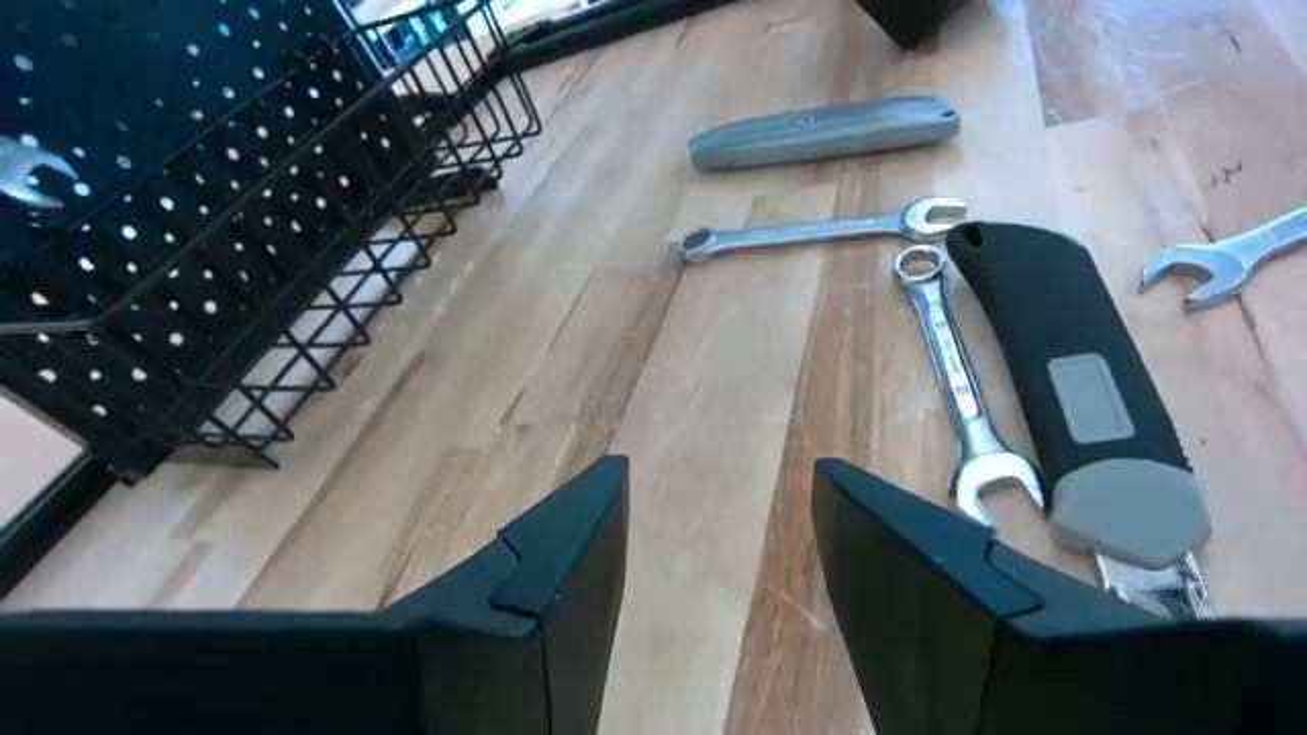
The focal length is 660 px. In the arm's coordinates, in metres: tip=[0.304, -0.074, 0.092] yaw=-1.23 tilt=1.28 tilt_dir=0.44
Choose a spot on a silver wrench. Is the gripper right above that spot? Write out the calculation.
Silver wrench: at (1228, 258)
Spot straight below the gripper: (813, 715)
Gap right in the picture ≈ 0.153 m
Gap up in the picture ≈ 0.109 m
Picture right, in the arm's axes = (cos(yaw), sin(yaw)) = (cos(-1.23), sin(-1.23)) = (0.334, -0.942)
Picture up, in the arm's axes = (-sin(yaw), cos(yaw)) = (0.942, 0.334)
Move = gap right × picture right + gap up × picture up = 0.153 × (0.334, -0.942) + 0.109 × (0.942, 0.334) = (0.154, -0.108) m
Target = tip + move = (0.304, -0.074) + (0.154, -0.108) = (0.458, -0.182) m
Length of the move = √(0.154² + (-0.108)²) = 0.188 m
Lined up (within 0.02 m)? 0.188 ≥ 0.02, so no
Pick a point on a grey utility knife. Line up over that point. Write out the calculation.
Grey utility knife: at (846, 129)
Spot straight below the gripper: (813, 715)
Gap right in the picture ≈ 0.070 m
Gap up in the picture ≈ 0.256 m
Picture right, in the arm's axes = (cos(yaw), sin(yaw)) = (cos(-1.23), sin(-1.23)) = (0.334, -0.942)
Picture up, in the arm's axes = (-sin(yaw), cos(yaw)) = (0.942, 0.334)
Move = gap right × picture right + gap up × picture up = 0.070 × (0.334, -0.942) + 0.256 × (0.942, 0.334) = (0.265, 0.020) m
Target = tip + move = (0.304, -0.074) + (0.265, 0.020) = (0.569, -0.054) m
Length of the move = √(0.265² + 0.020²) = 0.266 m
Lined up already (within 0.02 m)? 0.266 ≥ 0.02, so no
